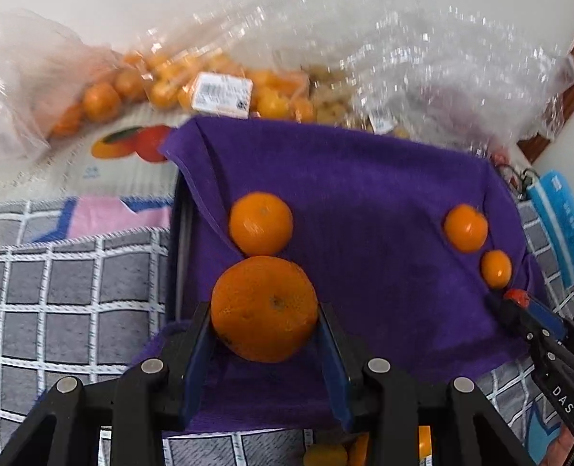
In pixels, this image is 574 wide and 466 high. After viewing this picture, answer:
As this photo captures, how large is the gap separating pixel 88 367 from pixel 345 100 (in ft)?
0.98

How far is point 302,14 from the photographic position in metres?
0.22

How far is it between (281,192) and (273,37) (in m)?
0.15

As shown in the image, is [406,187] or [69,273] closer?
[69,273]

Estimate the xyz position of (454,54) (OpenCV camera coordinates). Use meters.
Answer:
(0.167, -0.173, 0.213)

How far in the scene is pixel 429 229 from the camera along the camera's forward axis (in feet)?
0.79

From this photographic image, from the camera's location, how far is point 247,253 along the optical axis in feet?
0.60

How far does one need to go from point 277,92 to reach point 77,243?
21.1 cm

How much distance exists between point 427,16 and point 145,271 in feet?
1.07

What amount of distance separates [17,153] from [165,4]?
0.21 meters

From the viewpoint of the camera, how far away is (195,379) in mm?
76

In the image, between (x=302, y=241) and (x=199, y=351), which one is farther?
(x=302, y=241)

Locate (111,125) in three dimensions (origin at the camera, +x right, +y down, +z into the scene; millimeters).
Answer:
(-165, -104, 231)

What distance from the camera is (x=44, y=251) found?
15.6 cm

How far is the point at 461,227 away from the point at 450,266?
0.117ft

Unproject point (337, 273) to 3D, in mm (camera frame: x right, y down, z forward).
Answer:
(35, 28, 199)

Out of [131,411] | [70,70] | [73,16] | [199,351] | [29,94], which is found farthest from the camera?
[73,16]

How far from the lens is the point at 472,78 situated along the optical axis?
0.719ft

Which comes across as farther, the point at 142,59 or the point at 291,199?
the point at 142,59

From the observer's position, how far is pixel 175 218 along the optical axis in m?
0.16

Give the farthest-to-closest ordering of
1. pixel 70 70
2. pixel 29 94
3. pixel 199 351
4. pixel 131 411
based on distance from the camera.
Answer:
pixel 70 70 → pixel 29 94 → pixel 199 351 → pixel 131 411

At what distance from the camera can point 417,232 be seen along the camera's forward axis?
0.772 feet

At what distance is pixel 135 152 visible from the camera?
22.0 centimetres
